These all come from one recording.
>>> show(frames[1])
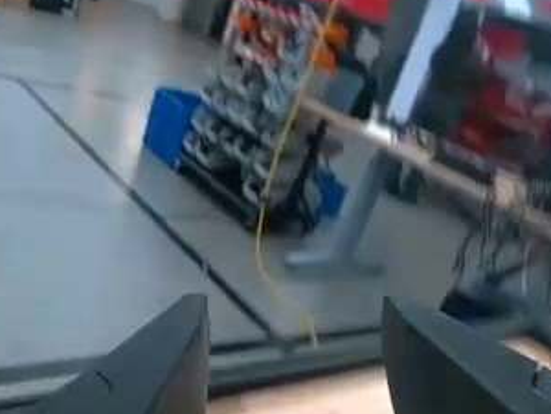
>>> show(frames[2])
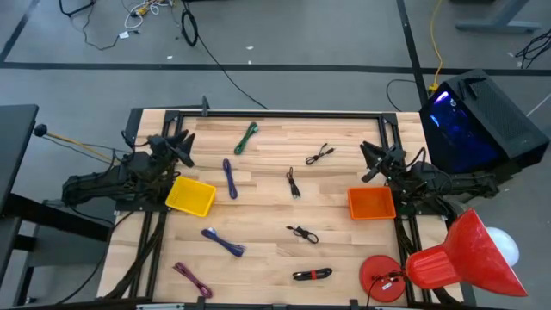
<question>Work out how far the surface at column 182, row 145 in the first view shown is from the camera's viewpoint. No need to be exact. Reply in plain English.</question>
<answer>Its depth is about 3.9m.</answer>
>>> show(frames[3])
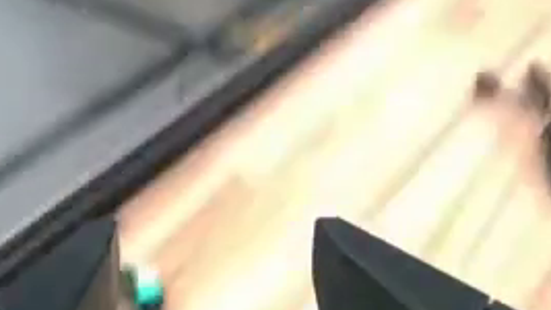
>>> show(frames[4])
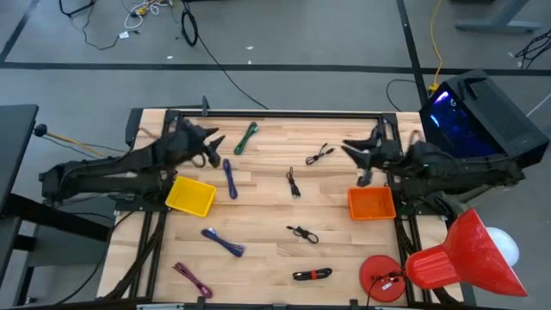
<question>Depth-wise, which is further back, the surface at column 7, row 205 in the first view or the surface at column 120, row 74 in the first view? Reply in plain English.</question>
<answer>Looks like the surface at column 120, row 74 in the first view.</answer>
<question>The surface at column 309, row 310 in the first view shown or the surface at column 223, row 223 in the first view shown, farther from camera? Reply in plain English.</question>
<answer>The surface at column 223, row 223 in the first view shown is the farther one.</answer>
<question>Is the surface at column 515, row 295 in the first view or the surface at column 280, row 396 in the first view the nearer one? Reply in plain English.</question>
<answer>The surface at column 280, row 396 in the first view, by the look of it.</answer>
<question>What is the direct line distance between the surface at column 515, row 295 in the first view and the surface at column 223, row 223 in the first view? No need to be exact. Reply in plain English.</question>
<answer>roughly 2.0m</answer>
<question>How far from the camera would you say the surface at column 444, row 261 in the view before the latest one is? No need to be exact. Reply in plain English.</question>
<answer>Close to 0.4m.</answer>
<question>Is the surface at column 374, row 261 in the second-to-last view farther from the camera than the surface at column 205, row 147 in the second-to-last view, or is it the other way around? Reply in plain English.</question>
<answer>The surface at column 205, row 147 in the second-to-last view is more distant.</answer>
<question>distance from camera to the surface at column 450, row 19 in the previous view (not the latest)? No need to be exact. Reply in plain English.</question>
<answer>Maybe 0.6m.</answer>
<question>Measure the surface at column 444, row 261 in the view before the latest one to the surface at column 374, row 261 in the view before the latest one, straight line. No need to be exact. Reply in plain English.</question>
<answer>Around 0.3m.</answer>
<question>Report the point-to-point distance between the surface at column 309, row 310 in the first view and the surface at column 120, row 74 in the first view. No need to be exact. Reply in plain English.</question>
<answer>About 3.4m, straight-line.</answer>
